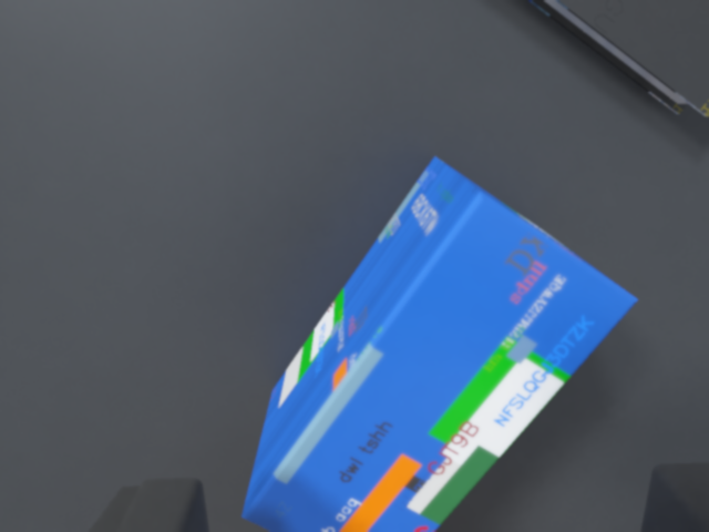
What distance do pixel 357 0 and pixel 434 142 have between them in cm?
3.4

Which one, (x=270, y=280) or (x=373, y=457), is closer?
(x=373, y=457)

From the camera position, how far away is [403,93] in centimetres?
11.9

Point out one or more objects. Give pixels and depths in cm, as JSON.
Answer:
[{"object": "box", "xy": [427, 366], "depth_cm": 8.9}]

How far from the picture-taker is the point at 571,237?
130 mm

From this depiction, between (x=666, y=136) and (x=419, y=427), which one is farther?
(x=666, y=136)

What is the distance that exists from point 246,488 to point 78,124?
0.104 m

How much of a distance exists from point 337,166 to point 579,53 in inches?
2.28

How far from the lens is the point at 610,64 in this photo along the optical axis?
0.385ft

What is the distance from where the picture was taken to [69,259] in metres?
0.130

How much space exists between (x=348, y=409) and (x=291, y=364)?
4.8 cm

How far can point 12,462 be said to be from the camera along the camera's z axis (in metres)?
0.147

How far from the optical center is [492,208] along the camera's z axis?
0.081 m

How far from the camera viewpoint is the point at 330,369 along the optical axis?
0.329 feet

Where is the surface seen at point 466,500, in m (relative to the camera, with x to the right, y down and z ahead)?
(0.032, 0.067, 0.153)

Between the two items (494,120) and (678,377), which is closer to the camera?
(494,120)

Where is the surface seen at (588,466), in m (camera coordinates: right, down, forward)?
(0.065, 0.056, 0.150)

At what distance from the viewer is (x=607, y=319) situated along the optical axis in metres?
0.087
